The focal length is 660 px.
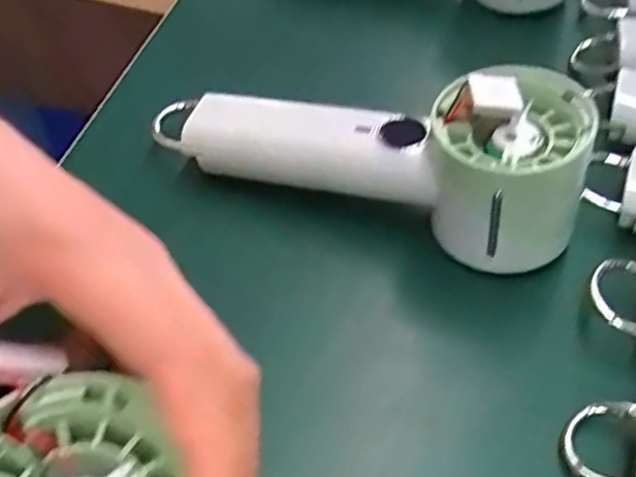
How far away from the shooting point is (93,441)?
18.2 cm

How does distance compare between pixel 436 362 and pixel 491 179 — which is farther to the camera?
pixel 436 362

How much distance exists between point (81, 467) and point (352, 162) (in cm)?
16.4

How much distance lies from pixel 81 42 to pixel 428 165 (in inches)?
26.39

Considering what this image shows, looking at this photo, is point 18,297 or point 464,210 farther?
point 464,210

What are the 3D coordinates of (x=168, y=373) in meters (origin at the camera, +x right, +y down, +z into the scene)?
(-0.036, 0.032, 0.160)

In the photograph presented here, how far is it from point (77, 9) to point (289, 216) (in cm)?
62.5

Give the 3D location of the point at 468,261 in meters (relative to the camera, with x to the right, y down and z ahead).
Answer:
(0.065, 0.010, 0.283)

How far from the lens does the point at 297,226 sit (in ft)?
1.003

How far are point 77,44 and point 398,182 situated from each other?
0.660 meters

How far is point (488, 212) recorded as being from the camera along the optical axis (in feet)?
0.835

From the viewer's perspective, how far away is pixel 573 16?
1.307 ft

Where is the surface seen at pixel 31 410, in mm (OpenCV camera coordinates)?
(-76, 46, 179)

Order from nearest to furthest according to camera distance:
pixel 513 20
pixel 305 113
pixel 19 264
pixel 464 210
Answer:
pixel 19 264 → pixel 464 210 → pixel 305 113 → pixel 513 20

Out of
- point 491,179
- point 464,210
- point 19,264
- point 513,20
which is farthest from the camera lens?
point 513,20

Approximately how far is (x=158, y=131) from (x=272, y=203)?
0.069 metres

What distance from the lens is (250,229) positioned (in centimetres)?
31.7

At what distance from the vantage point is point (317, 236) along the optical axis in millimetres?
304

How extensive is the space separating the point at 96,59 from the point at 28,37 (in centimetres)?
10.4

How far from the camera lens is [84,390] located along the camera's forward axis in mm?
183

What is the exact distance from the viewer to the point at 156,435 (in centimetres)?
18.4

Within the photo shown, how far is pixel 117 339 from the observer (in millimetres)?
167

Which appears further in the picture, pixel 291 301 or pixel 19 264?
pixel 291 301
